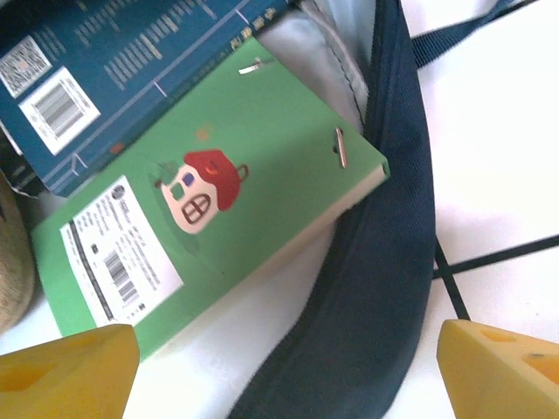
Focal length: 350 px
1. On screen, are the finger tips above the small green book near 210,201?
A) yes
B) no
B)
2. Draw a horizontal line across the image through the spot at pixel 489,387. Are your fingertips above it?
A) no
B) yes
B)
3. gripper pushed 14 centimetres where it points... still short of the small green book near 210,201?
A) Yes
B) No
B)
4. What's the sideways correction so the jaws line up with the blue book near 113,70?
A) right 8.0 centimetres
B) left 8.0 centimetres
B)
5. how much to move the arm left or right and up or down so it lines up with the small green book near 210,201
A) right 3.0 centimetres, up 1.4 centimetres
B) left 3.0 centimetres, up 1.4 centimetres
B)
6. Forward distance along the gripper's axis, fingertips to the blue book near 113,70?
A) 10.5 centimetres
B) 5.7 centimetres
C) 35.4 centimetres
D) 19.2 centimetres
A)
